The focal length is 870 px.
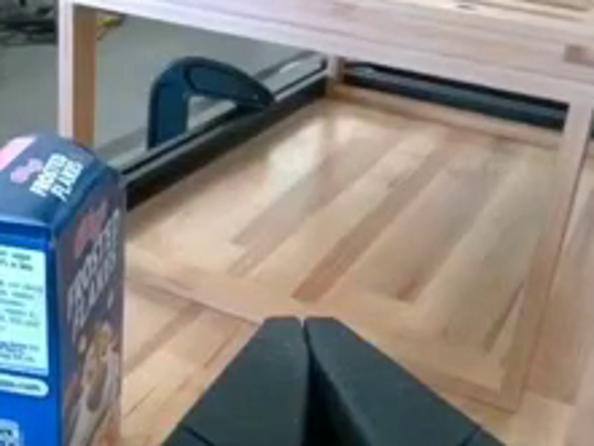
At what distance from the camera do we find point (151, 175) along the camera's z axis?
1.832 feet

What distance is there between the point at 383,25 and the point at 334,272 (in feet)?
0.58

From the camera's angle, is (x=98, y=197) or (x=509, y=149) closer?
(x=98, y=197)

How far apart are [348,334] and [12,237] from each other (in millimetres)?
152

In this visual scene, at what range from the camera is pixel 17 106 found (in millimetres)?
3212

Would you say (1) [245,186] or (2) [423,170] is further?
(2) [423,170]

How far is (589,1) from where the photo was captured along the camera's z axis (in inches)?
15.17

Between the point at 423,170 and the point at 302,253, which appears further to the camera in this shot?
the point at 423,170

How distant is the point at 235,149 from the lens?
2.144 ft

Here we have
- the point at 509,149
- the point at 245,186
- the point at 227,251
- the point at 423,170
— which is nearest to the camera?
the point at 227,251

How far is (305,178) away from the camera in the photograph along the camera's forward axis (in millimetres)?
612

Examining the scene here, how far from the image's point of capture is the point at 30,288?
0.768 ft

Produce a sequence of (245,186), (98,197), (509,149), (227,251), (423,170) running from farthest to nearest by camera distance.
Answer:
(509,149)
(423,170)
(245,186)
(227,251)
(98,197)

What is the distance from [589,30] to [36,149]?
0.21 m

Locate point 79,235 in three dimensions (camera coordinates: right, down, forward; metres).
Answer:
(-0.065, 0.004, 0.254)

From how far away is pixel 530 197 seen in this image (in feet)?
2.04

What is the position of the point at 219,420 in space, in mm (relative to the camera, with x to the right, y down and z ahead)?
(-7, 17, 75)

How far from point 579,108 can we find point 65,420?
215 mm

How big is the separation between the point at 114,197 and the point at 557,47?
17.1 centimetres

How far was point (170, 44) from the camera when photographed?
4113 mm

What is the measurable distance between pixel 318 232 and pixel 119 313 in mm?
236

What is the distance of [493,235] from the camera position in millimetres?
559

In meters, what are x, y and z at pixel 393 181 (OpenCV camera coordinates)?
(0.067, -0.030, 0.623)
